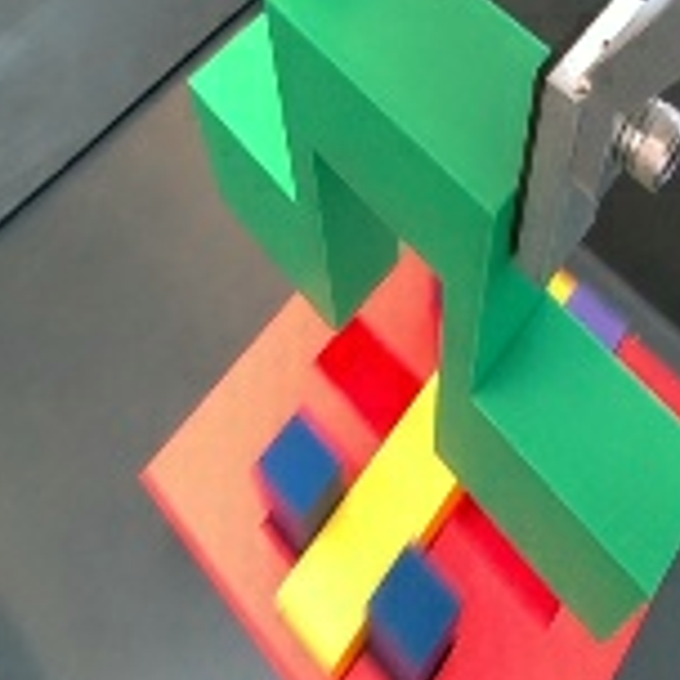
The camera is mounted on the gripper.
### which one closer to camera, the spot at pixel 301,279 or the spot at pixel 458,6?
The spot at pixel 458,6

### Is the spot at pixel 324,619 or is the spot at pixel 592,351 the farther one from the camera?
The spot at pixel 324,619

### distance camera the spot at pixel 60,641
0.411 metres

### If I'm looking through this camera, how far away is the spot at pixel 212,583?
0.417 metres

### Please tell me the depth of the spot at pixel 458,579 as seen from the camera.
0.356 metres

